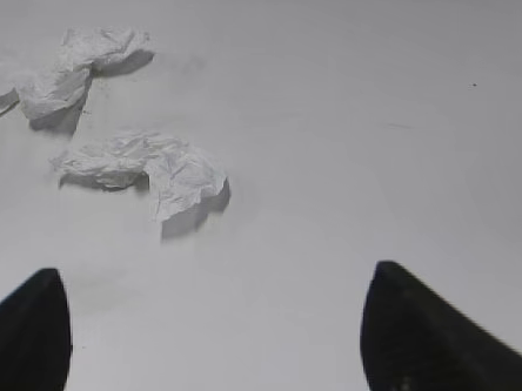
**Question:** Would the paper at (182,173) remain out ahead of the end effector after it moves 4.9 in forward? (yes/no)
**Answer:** yes

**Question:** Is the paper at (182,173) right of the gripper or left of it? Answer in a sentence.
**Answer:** The paper at (182,173) is positioned to the gripper's left.

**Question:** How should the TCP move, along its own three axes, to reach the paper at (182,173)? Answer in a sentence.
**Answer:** Measured from the fingertips in the end effector's frame, the paper at (182,173) lies 0.8 in to the left, 3.2 in down and 10.8 in forward.

